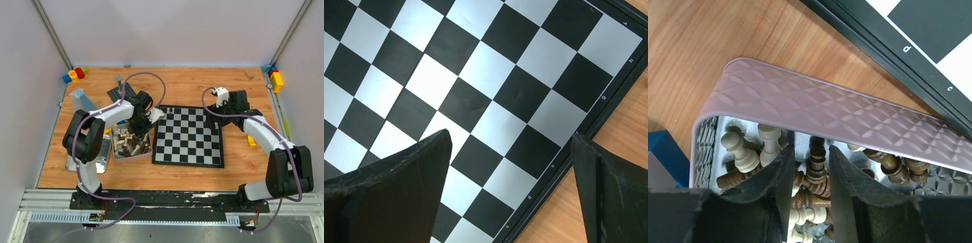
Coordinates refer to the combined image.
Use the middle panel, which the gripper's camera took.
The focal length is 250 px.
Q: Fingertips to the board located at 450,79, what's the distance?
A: 9.3 centimetres
